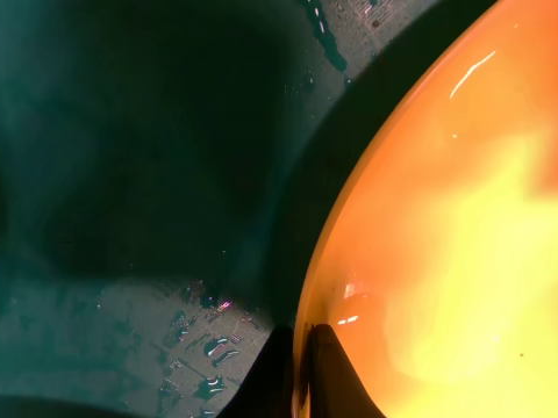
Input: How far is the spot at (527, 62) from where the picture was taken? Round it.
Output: Looks like 3 inches.
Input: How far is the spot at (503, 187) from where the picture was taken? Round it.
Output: Looks like 3 inches.
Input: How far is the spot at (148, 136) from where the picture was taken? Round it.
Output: Looks like 3 inches.
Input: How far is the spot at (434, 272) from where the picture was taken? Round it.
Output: Looks like 4 inches.
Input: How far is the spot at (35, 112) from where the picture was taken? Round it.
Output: Looks like 3 inches.
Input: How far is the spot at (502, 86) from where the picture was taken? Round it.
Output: Looks like 3 inches.
